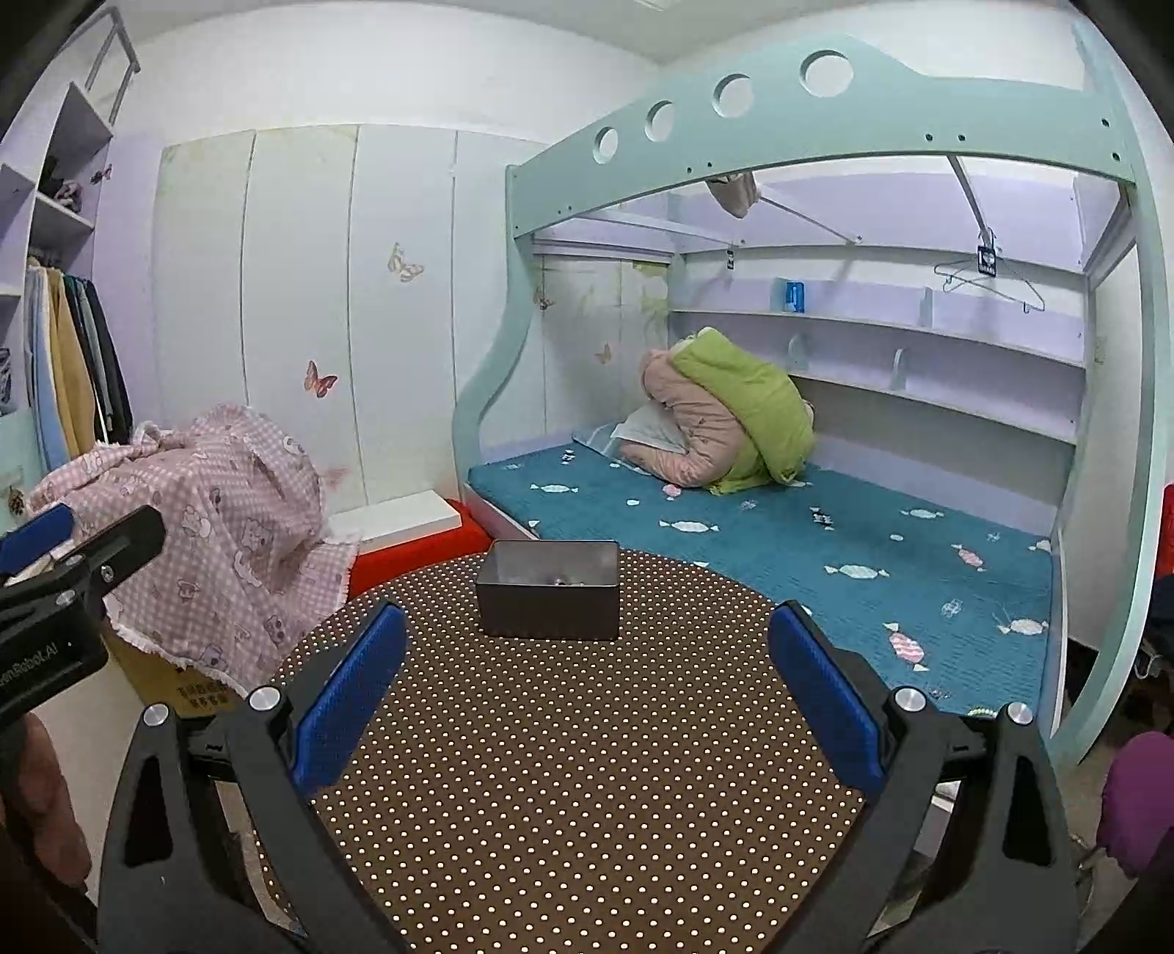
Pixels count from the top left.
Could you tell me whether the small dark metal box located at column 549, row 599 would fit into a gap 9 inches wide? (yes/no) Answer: Yes.
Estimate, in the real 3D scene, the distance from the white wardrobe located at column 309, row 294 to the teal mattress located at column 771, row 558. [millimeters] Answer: About 1662 millimeters.
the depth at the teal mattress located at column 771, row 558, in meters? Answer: 1.099 meters, roughly.
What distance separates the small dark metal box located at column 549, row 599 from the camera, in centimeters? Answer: It's about 42.7 centimeters away.
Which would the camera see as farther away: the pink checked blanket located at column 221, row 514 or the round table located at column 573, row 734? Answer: The pink checked blanket is more distant.
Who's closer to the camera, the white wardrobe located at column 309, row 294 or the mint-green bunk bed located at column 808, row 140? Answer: Should be the mint-green bunk bed.
